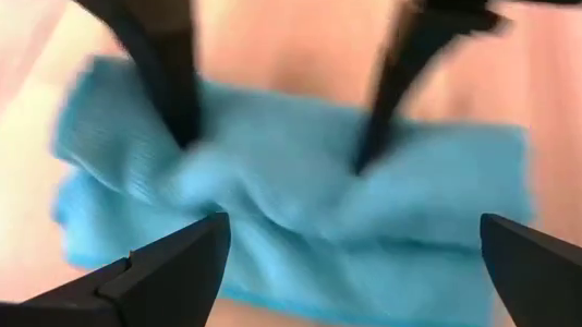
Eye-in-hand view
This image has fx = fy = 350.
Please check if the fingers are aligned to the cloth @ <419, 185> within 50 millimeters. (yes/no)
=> yes
